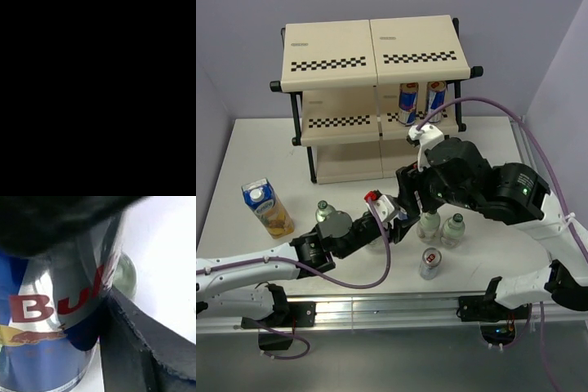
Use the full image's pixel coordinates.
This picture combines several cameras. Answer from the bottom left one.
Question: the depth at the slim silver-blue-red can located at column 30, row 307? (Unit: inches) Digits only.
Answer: 3.7

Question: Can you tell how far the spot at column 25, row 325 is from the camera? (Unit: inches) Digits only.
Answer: 4.0

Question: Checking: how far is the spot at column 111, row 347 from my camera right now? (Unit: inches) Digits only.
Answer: 4.7

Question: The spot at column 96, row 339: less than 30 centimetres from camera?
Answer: Yes

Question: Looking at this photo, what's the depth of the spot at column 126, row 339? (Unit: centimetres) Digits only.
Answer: 9.5

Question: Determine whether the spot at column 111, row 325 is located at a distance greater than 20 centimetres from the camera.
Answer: No

